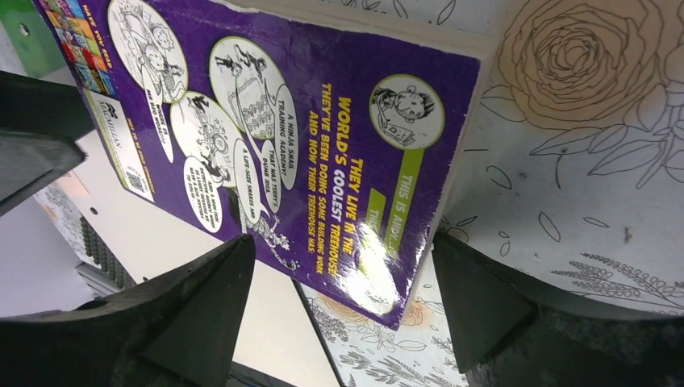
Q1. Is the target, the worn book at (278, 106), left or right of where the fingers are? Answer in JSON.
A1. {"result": "left"}

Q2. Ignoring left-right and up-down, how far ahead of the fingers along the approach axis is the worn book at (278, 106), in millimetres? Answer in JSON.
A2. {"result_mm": 22}

